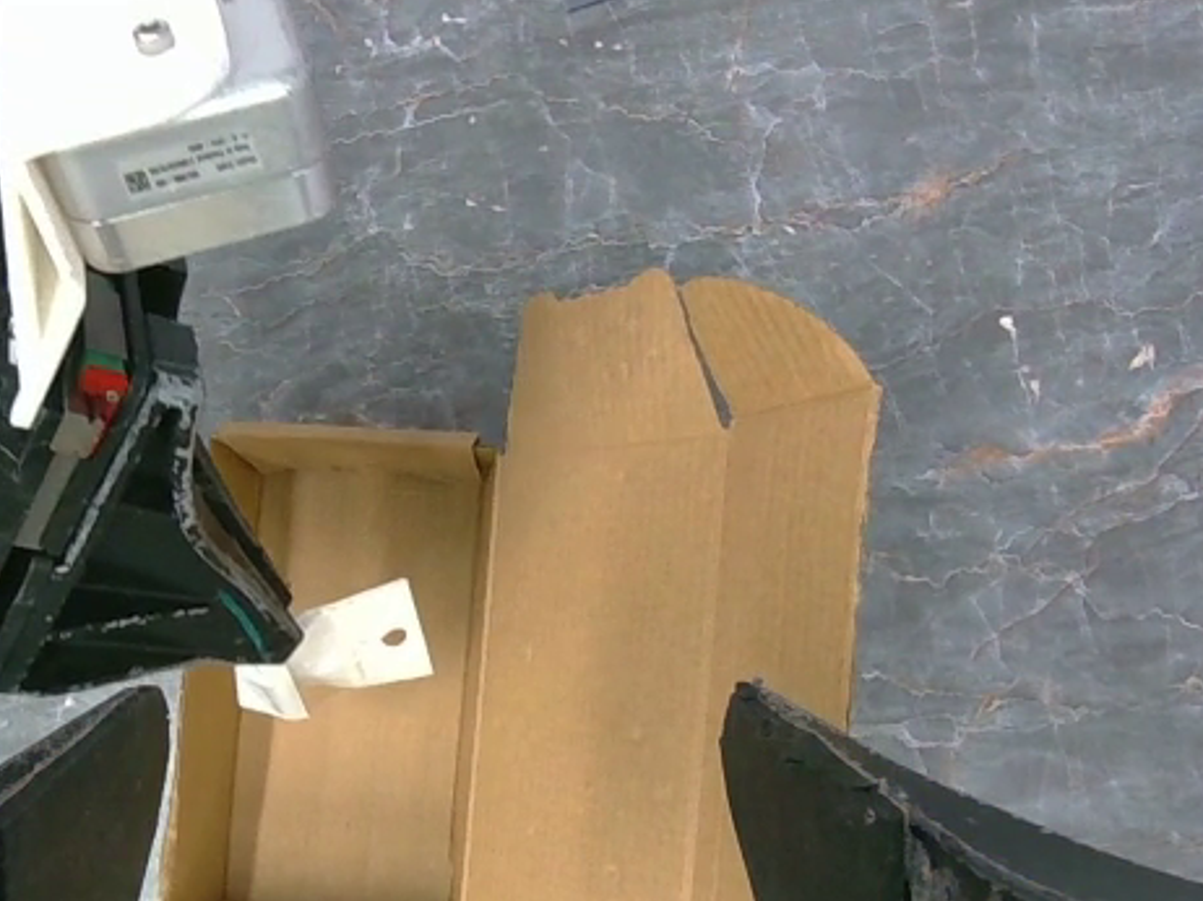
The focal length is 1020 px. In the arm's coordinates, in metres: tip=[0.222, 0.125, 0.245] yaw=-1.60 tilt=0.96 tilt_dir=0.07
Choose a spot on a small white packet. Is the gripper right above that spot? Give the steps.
Small white packet: pixel (365, 641)
Going straight down, the gripper lands at: (520, 687)
Gap right in the image ≈ -0.041 m
Gap up in the image ≈ 0.014 m
Image right, in the arm's axes = (cos(yaw), sin(yaw)) = (cos(-1.60), sin(-1.60)) = (-0.029, -1.000)
Image up, in the arm's axes = (-sin(yaw), cos(yaw)) = (1.000, -0.029)
Move = gap right × image right + gap up × image up = -0.041 × (-0.029, -1.000) + 0.014 × (1.000, -0.029) = (0.015, 0.041) m
Goal = tip + move = (0.222, 0.125) + (0.015, 0.041) = (0.237, 0.166) m
Length of the move = √(0.015² + 0.041²) = 0.044 m
Lined up (within 0.02 m)? 0.044 ≥ 0.02, so no
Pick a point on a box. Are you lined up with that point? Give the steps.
Box: pixel (509, 824)
Going straight down, the gripper lands at: (520, 687)
Gap right in the image ≈ -0.005 m
Gap up in the image ≈ -0.042 m
Image right, in the arm's axes = (cos(yaw), sin(yaw)) = (cos(-1.60), sin(-1.60)) = (-0.029, -1.000)
Image up, in the arm's axes = (-sin(yaw), cos(yaw)) = (1.000, -0.029)
Move = gap right × image right + gap up × image up = -0.005 × (-0.029, -1.000) + (-0.042) × (1.000, -0.029) = (-0.042, 0.006) m
Goal = tip + move = (0.222, 0.125) + (-0.042, 0.006) = (0.180, 0.131) m
Length of the move = √((-0.042)² + 0.006²) = 0.042 m
Lined up (within 0.02 m)? 0.042 ≥ 0.02, so no
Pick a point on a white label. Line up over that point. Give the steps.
White label: pixel (220, 157)
Going straight down, the gripper lands at: (520, 687)
Gap right in the image ≈ -0.030 m
Gap up in the image ≈ 0.082 m
Image right, in the arm's axes = (cos(yaw), sin(yaw)) = (cos(-1.60), sin(-1.60)) = (-0.029, -1.000)
Image up, in the arm's axes = (-sin(yaw), cos(yaw)) = (1.000, -0.029)
Move = gap right × image right + gap up × image up = -0.030 × (-0.029, -1.000) + 0.082 × (1.000, -0.029) = (0.083, 0.028) m
Goal = tip + move = (0.222, 0.125) + (0.083, 0.028) = (0.305, 0.153) m
Length of the move = √(0.083² + 0.028²) = 0.088 m
Lined up before moving (within 0.02 m)? 0.088 ≥ 0.02, so no
